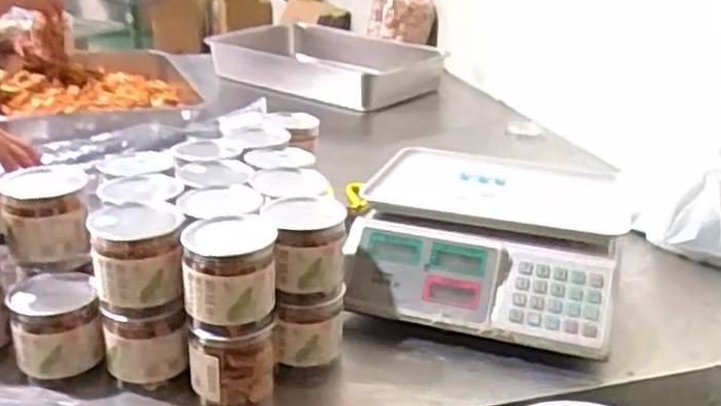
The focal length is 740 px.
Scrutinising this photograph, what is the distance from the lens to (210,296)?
68.4 centimetres

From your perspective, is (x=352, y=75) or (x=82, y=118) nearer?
(x=82, y=118)

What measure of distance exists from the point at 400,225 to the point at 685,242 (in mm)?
439

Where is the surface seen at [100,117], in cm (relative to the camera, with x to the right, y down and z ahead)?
(-45.0, -14.8, 131.3)

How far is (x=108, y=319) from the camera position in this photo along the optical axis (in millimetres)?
732

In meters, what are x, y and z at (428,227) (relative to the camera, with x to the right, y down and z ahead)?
(0.085, 0.030, 0.925)

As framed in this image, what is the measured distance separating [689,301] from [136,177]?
0.749 metres

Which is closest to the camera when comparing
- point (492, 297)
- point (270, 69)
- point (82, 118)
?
point (492, 297)

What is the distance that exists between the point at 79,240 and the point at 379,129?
1.000 m

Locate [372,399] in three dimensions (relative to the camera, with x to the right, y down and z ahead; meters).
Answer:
(0.013, 0.199, 0.754)

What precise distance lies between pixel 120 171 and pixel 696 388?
2.305ft

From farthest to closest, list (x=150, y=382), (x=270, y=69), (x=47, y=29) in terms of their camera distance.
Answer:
(x=270, y=69) > (x=47, y=29) > (x=150, y=382)

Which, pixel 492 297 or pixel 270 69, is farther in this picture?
pixel 270 69

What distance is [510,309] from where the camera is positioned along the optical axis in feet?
2.719

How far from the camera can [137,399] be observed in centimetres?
74.6

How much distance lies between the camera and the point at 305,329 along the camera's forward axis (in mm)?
768

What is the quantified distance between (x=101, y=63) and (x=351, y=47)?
0.676 m

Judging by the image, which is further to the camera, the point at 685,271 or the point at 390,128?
the point at 390,128

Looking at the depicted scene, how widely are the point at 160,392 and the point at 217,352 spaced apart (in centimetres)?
9.8

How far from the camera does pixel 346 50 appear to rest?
82.22 inches

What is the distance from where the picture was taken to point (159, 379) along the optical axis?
754mm

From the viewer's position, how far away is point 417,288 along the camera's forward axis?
0.867m

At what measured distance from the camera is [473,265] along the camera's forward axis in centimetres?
85.4
